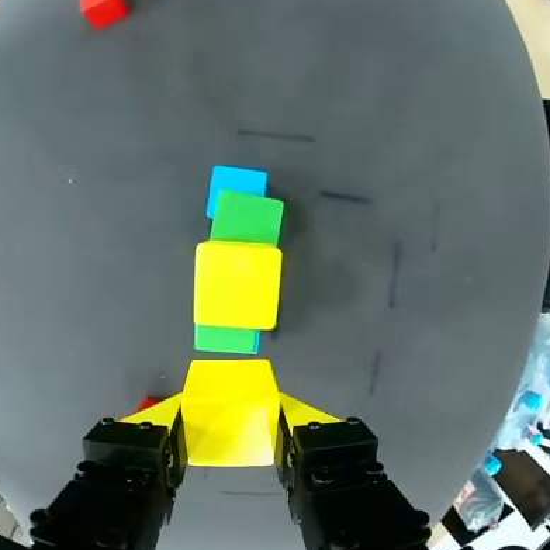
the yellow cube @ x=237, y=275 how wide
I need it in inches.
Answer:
1.2
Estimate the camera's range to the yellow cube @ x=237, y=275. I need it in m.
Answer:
0.105
